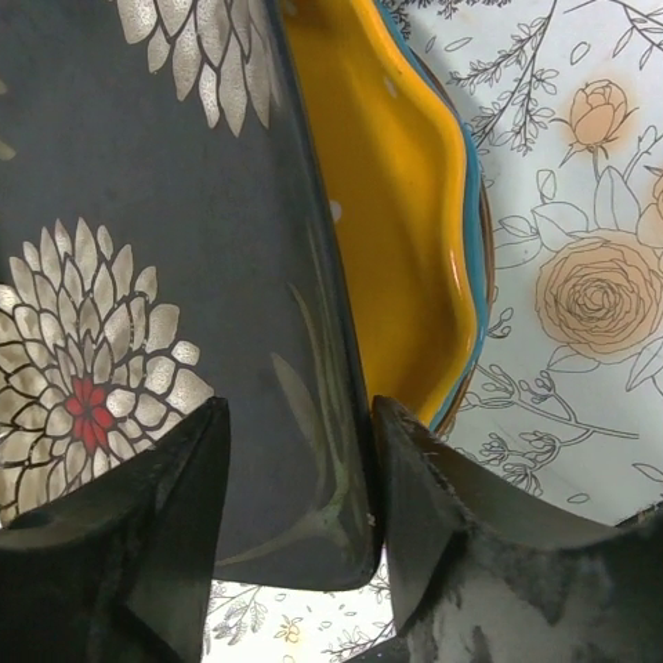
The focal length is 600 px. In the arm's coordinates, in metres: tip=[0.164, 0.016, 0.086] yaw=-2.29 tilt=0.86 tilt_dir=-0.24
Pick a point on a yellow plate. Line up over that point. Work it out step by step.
Yellow plate: pixel (388, 138)
Spot straight below the gripper: (301, 410)
Error right in the picture ~ 0.013 m
Error up in the picture ~ 0.069 m
Picture right, in the arm's axes = (cos(yaw), sin(yaw)) = (cos(-2.29), sin(-2.29)) = (-0.659, -0.752)
Picture up, in the arm's axes = (-sin(yaw), cos(yaw)) = (0.752, -0.659)
Move = error right * picture right + error up * picture up = 0.013 * (-0.659, -0.752) + 0.069 * (0.752, -0.659) = (0.043, -0.055) m
Target = tip + move = (0.164, 0.016) + (0.043, -0.055) = (0.207, -0.039) m
Distance to move = sqrt(0.043**2 + (-0.055)**2) = 0.070 m
Lined up before the move (within 0.02 m)? 0.070 >= 0.02, so no
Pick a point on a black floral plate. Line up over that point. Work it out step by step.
Black floral plate: pixel (127, 210)
Spot straight below the gripper: (301, 410)
Error right in the picture ~ -0.070 m
Error up in the picture ~ 0.053 m
Picture right, in the arm's axes = (cos(yaw), sin(yaw)) = (cos(-2.29), sin(-2.29)) = (-0.659, -0.752)
Picture up, in the arm's axes = (-sin(yaw), cos(yaw)) = (0.752, -0.659)
Move = error right * picture right + error up * picture up = -0.070 * (-0.659, -0.752) + 0.053 * (0.752, -0.659) = (0.086, 0.018) m
Target = tip + move = (0.164, 0.016) + (0.086, 0.018) = (0.250, 0.034) m
Distance to move = sqrt(0.086**2 + 0.018**2) = 0.088 m
Lined up before the move (within 0.02 m)? 0.088 >= 0.02, so no
